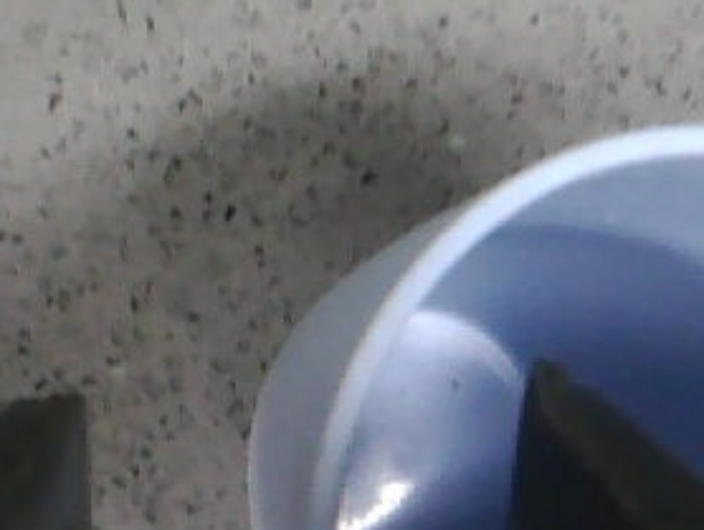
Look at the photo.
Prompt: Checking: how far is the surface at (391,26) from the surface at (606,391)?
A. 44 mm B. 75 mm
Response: B.

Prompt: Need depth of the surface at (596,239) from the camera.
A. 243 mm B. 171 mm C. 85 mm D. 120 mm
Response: B.

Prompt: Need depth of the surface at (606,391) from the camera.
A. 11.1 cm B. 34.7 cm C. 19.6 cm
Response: C.

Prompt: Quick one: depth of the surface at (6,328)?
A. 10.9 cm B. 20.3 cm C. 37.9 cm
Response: B.

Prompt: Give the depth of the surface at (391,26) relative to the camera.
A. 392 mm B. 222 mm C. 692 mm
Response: B.

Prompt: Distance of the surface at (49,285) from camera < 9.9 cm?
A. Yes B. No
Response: B.

